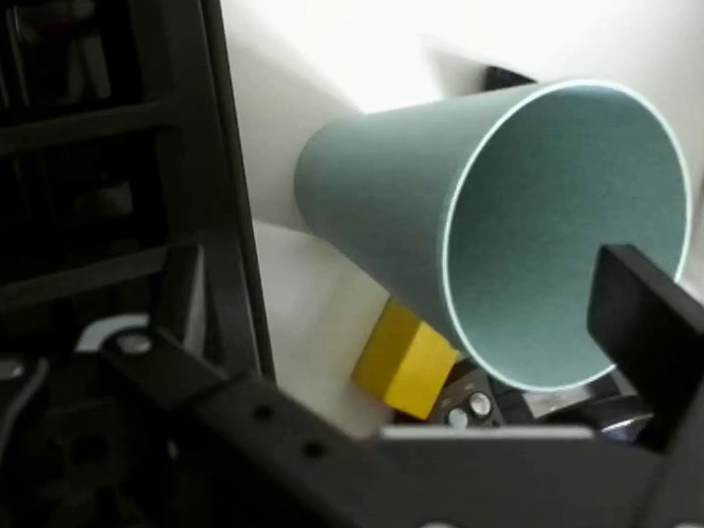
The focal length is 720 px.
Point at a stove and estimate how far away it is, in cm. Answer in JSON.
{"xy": [68, 171], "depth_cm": 27.3}
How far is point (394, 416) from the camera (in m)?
0.346
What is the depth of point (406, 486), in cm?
7.6
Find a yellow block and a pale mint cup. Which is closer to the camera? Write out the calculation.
Yellow block: at (410, 357), depth ≈ 31.2 cm
Pale mint cup: at (497, 221), depth ≈ 25.8 cm
Depths: 25.8 < 31.2
Closer: pale mint cup
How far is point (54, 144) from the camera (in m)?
0.237
